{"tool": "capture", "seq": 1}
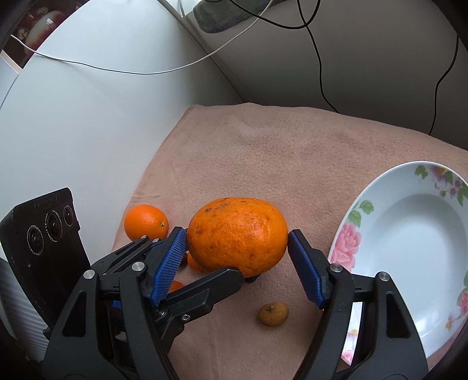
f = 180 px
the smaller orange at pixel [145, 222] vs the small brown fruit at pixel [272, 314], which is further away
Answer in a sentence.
When the smaller orange at pixel [145, 222] and the small brown fruit at pixel [272, 314] are compared by camera distance, the farther is the smaller orange.

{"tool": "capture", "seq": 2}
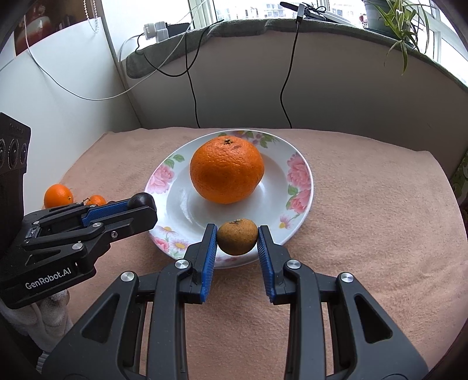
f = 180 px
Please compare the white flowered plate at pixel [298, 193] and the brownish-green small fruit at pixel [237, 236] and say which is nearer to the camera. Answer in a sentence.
Comparing the white flowered plate at pixel [298, 193] and the brownish-green small fruit at pixel [237, 236], the smaller distance from the camera belongs to the brownish-green small fruit.

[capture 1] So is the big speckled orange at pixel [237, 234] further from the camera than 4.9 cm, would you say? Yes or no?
Yes.

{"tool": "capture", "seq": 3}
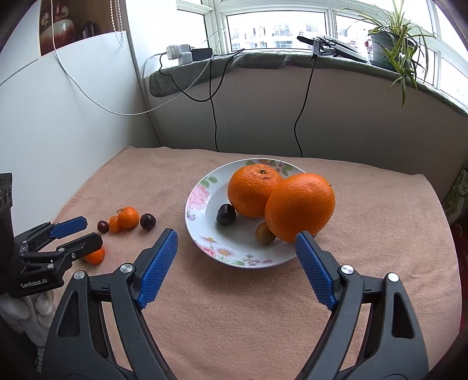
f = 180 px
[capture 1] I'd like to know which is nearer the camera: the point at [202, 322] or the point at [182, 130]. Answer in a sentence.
Out of the point at [202, 322] and the point at [182, 130], closest to the camera is the point at [202, 322].

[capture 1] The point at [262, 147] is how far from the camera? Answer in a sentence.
The depth of the point at [262, 147] is 22.8 cm.

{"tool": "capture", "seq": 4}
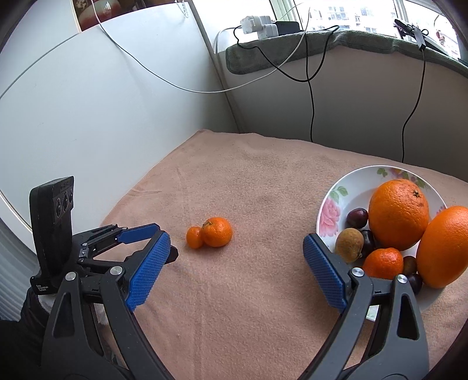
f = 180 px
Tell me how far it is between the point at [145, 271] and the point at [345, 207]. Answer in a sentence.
The distance of the point at [145, 271] from the point at [345, 207] is about 19.2 cm.

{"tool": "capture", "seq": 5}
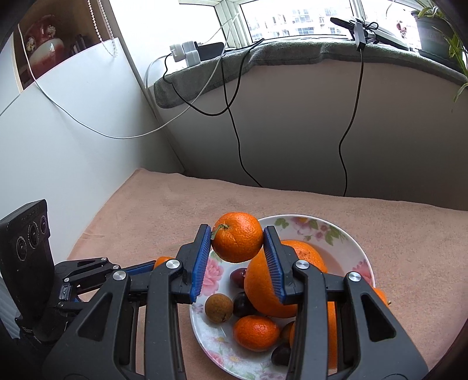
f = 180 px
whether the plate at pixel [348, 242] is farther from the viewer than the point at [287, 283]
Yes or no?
Yes.

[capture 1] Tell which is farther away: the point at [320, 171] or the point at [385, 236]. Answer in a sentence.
Of the point at [320, 171] and the point at [385, 236], the camera is farther from the point at [320, 171].

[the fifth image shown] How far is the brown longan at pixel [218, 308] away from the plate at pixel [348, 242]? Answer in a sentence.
The distance from the brown longan at pixel [218, 308] to the plate at pixel [348, 242] is 13.9 cm.

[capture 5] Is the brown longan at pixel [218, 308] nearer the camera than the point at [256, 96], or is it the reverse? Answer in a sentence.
The nearer to the camera, of the brown longan at pixel [218, 308] and the point at [256, 96], is the brown longan at pixel [218, 308].

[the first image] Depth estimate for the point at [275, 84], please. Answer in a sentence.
The point at [275, 84] is at a depth of 36.8 cm.

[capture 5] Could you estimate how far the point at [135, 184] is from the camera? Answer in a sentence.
From the lens, the point at [135, 184] is about 40.7 cm away.

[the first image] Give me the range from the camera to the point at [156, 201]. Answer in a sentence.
The estimated depth of the point at [156, 201] from the camera is 30.6 cm.

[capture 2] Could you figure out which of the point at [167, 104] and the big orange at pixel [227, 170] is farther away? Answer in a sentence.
For the point at [167, 104] versus the big orange at pixel [227, 170], the deeper object is the point at [167, 104].

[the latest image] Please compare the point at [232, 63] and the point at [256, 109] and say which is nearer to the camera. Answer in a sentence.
Looking at the point at [232, 63] and the point at [256, 109], what sits nearer the lens is the point at [232, 63].

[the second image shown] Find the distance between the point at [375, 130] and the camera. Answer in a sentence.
From where the picture was taken, the point at [375, 130] is about 33.0 cm away.

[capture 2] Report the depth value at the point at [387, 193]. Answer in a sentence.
The point at [387, 193] appears at a camera distance of 16.6 cm.

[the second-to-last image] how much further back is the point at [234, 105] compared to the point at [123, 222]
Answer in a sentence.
Depth-wise, the point at [234, 105] exceeds the point at [123, 222] by 22.7 cm.

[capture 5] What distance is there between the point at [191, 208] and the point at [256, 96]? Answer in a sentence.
Between the point at [191, 208] and the point at [256, 96], the distance is 23.6 cm.

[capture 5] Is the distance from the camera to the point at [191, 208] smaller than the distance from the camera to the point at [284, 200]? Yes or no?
No.

